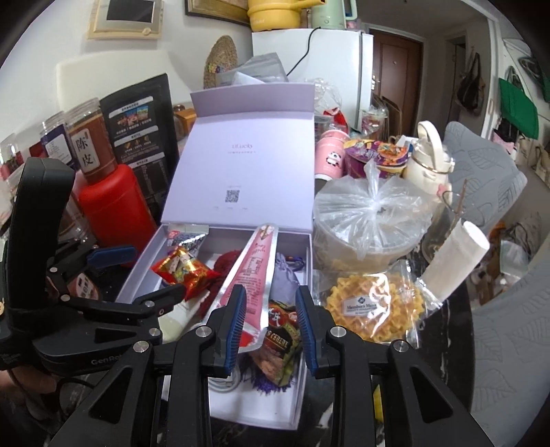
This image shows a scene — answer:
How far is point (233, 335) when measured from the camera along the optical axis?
0.269 ft

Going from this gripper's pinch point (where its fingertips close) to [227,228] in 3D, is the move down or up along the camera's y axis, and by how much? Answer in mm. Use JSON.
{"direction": "up", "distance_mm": 44}

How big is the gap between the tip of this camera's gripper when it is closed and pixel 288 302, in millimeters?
111

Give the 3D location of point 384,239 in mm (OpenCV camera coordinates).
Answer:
(122, 5, 204)

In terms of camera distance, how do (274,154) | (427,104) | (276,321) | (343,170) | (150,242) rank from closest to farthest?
(276,321)
(150,242)
(274,154)
(343,170)
(427,104)

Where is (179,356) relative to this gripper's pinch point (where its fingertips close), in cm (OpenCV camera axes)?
(-3.3, 0.7, -6.8)

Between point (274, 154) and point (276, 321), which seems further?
point (274, 154)

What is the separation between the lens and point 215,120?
1.117 feet

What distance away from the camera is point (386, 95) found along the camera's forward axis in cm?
254.2

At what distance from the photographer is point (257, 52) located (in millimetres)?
666

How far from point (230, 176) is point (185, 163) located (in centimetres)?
9.1

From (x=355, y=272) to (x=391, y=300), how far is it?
0.054 metres

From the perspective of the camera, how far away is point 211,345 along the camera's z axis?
0.241 ft

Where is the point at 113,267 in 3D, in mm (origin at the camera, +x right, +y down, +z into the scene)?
(-272, 57, 293)

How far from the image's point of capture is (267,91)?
301 mm

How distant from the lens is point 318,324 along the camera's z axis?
0.086 metres

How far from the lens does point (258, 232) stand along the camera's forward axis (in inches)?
9.63

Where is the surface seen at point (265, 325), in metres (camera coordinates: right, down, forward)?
(-0.004, 0.076, 0.168)

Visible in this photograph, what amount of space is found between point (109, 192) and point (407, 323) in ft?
1.317

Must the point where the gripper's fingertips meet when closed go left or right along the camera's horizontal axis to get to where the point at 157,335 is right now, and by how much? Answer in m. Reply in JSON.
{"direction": "left", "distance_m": 0.064}

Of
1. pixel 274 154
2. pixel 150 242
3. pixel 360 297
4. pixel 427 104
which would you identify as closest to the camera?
pixel 360 297

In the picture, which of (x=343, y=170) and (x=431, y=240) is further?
(x=343, y=170)

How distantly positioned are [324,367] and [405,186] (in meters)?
0.252

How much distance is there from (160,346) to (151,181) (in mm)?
331

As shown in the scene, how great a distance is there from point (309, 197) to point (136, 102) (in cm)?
32.2

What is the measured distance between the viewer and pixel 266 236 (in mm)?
236

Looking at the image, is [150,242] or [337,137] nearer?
[150,242]
